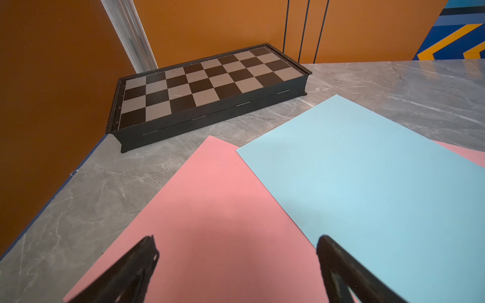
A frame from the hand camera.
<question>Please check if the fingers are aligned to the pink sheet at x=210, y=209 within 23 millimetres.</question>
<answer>No.</answer>
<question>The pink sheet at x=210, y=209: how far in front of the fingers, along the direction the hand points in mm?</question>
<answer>Approx. 72 millimetres.</answer>
